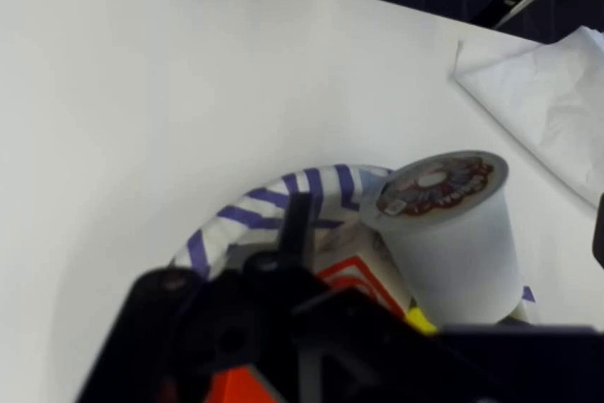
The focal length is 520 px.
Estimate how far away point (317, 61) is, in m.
0.235
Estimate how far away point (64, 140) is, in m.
0.196
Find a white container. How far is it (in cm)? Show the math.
Pixel: (438, 215)
Edges: (388, 248), (511, 232)
Apparent span = sqrt((511 - 388)**2 + (248 - 232)**2) = 124 px
Physical span ~ 4.0 cm
Distance from the camera = focal length * physical span / apparent span = 520 * 4.0 / 124 = 16.8 cm
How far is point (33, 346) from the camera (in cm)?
18.0
